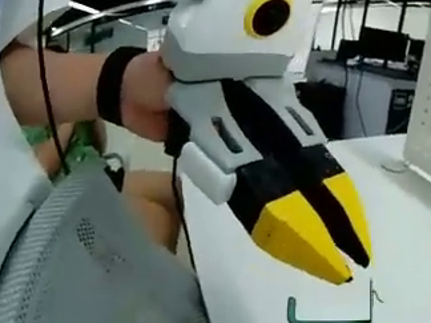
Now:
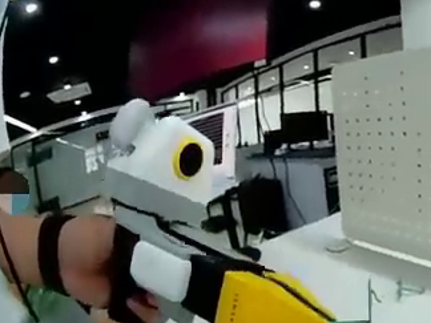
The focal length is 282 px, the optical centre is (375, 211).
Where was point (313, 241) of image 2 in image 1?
[370, 154]
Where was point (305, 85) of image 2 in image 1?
[391, 6]
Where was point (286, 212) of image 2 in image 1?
[347, 120]
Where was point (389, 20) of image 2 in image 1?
out of view
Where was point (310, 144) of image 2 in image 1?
[384, 62]
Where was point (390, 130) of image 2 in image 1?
out of view
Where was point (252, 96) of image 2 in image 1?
[334, 4]
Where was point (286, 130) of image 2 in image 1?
[363, 43]
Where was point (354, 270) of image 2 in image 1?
[405, 194]
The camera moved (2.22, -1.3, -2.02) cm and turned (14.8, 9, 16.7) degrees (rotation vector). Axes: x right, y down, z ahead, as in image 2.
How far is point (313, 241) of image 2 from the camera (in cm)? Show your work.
Same point in image 1: (370, 154)
Lens distortion: small
Without the rotation = (370, 154) rotated by (-14.8, -9, -16.7) degrees = (320, 237)
Parallax in x = 320 - 313 = 7 px, too small to triangulate
Estimated depth ~ 62.9 cm
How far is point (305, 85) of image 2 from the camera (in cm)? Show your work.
Same point in image 1: (391, 6)
Lens distortion: too large to triangulate
Estimated depth ~ 450.9 cm
